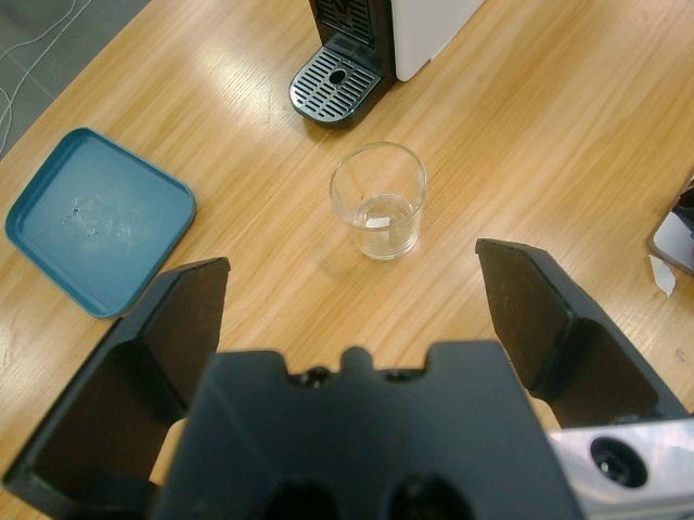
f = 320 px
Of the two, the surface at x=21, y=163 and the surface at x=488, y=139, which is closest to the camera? the surface at x=488, y=139
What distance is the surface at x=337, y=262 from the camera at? 0.315 meters
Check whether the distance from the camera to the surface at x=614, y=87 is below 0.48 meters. yes
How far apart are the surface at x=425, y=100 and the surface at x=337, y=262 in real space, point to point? 0.198 meters
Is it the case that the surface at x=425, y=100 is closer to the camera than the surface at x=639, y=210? no
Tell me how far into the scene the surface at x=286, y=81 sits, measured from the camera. 0.379 meters
